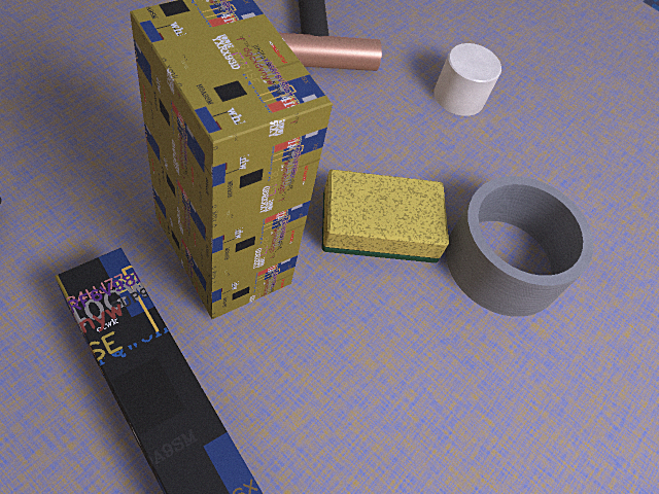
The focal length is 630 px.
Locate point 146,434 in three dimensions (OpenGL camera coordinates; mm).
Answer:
(-98, -101, -334)

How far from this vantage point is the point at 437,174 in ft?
1.687

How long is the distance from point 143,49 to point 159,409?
189mm

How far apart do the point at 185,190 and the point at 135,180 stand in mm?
141

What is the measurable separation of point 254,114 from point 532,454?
0.922 feet

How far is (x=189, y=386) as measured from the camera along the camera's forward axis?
1.154 feet

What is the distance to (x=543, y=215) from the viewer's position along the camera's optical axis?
47.5cm

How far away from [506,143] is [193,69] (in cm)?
33.8

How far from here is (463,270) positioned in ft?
1.465

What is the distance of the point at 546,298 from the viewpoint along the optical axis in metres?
0.435

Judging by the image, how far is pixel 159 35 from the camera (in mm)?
294

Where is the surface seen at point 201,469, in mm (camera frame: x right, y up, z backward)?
(-68, -118, -330)

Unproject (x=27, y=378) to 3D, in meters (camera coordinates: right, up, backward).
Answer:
(-0.183, -0.079, -0.376)

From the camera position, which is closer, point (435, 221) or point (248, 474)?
point (248, 474)

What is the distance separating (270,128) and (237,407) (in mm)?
189

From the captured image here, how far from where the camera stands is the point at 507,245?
48.7 centimetres

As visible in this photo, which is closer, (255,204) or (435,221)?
(255,204)

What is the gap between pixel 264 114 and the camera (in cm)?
27.9

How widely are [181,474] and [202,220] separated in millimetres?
134

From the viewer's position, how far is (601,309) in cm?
47.0
